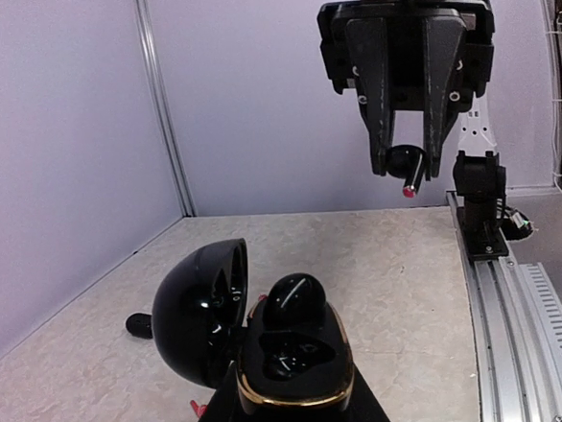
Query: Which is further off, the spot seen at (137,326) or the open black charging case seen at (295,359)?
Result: the spot seen at (137,326)
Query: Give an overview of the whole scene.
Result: A beige, marbled work surface sits against pale walls, with metal rails along the right side. A black robotic gripper at the upper right holds a small dark item with a red tip. In the foreground is a glossy black, rounded case-like object standing open, with a gold-coloured rim, and a small black object lies to its left.
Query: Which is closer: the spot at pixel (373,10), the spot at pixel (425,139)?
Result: the spot at pixel (425,139)
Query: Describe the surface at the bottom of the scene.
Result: A beige, marble-patterned tabletop
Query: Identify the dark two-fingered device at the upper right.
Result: It is a black robotic gripper.
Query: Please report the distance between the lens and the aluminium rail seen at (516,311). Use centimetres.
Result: about 33.9 centimetres
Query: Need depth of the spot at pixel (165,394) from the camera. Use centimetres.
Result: about 34.6 centimetres
